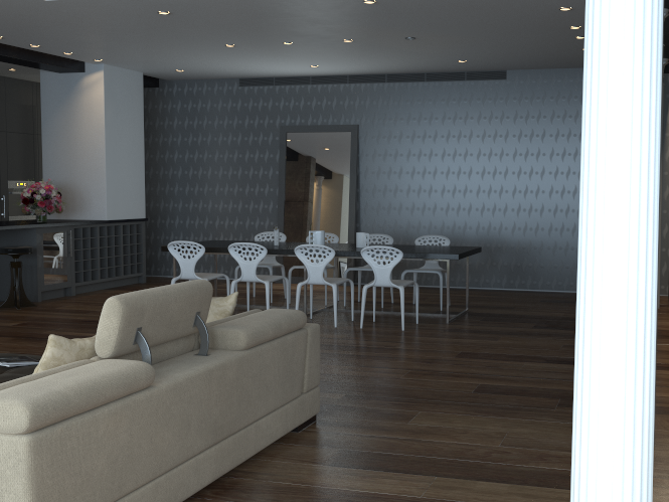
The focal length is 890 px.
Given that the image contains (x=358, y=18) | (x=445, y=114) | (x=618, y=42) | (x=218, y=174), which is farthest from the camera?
(x=218, y=174)

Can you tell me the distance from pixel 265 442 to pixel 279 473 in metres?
0.28

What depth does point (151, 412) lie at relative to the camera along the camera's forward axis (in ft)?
11.9

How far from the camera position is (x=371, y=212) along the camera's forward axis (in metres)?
12.8

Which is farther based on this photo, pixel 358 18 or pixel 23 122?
pixel 23 122

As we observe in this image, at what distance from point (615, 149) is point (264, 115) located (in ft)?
38.3

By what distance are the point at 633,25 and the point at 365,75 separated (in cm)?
1121

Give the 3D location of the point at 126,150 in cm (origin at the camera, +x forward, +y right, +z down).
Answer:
(1258, -285, -138)

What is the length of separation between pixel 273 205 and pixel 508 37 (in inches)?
198

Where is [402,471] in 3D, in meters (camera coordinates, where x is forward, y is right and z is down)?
(4.38, 0.34, 1.09)

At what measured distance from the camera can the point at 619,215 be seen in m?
1.85

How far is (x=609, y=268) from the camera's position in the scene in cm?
186

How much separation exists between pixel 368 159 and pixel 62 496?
998 centimetres

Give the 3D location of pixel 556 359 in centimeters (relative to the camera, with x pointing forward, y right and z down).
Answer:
(718, 182, 89)

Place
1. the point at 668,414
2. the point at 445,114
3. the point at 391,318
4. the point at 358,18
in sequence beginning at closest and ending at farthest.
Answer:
the point at 668,414 < the point at 358,18 < the point at 391,318 < the point at 445,114

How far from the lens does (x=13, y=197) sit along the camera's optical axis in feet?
45.4

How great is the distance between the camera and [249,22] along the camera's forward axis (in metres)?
8.85

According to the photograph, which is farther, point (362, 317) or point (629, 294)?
point (362, 317)

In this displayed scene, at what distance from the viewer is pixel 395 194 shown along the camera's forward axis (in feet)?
41.5

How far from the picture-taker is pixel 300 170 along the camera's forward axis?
42.8 ft

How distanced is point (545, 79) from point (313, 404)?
7873 millimetres

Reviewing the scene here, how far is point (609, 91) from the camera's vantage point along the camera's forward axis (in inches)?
72.5

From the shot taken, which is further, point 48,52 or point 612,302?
point 48,52
